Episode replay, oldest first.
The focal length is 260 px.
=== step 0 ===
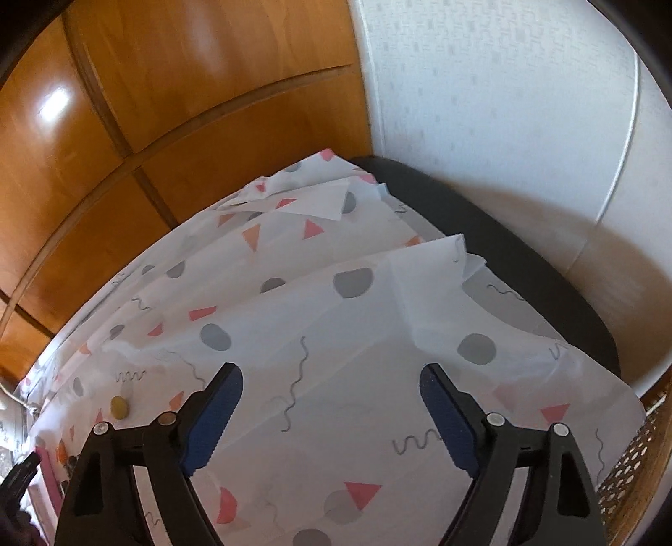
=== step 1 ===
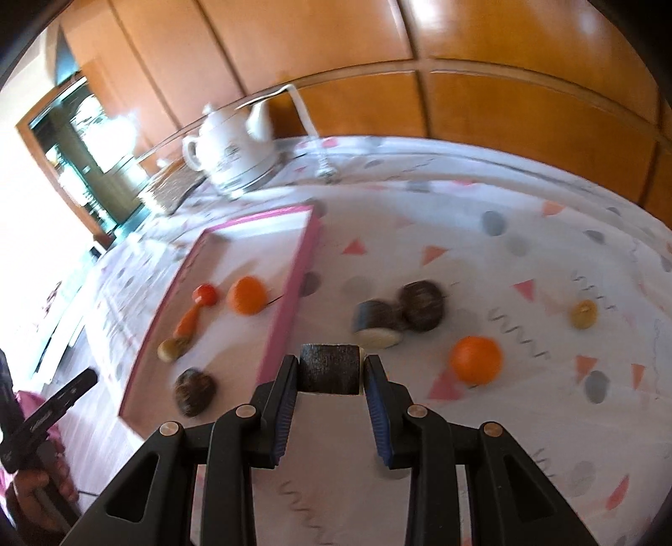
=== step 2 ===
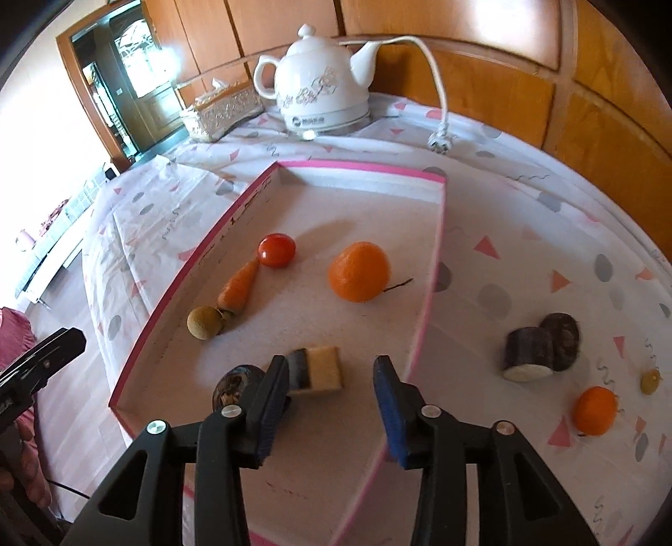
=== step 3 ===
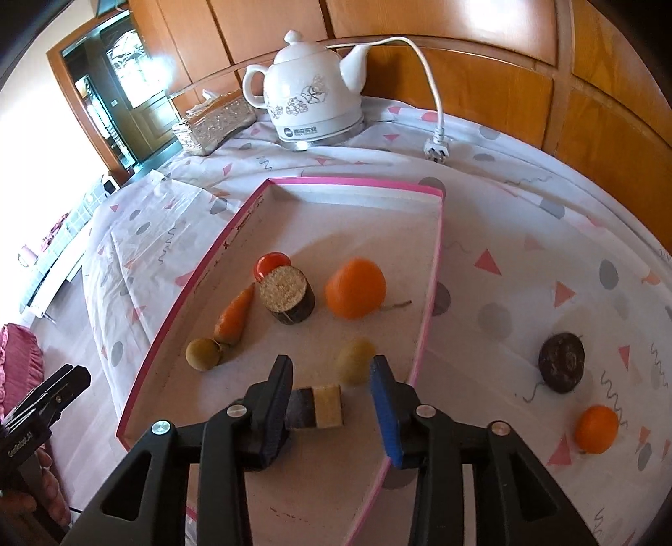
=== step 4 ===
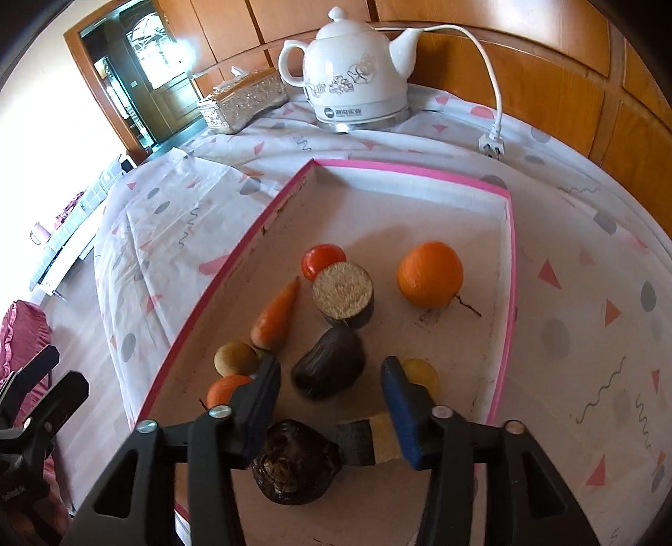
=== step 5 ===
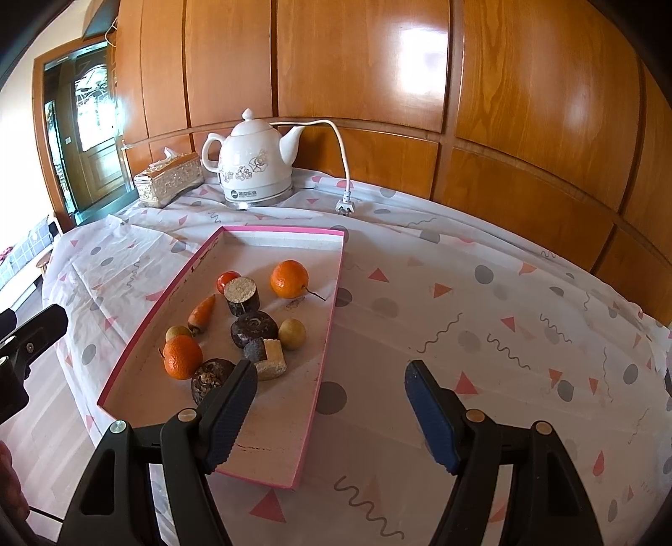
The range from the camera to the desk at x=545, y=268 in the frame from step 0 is 22.2 centimeters.
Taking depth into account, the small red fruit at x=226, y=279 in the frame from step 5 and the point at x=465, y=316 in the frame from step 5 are 27.6 centimeters apart.
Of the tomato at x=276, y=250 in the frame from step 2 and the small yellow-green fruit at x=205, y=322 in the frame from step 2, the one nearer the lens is the small yellow-green fruit.
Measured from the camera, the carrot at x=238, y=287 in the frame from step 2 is 18.3 centimeters away.
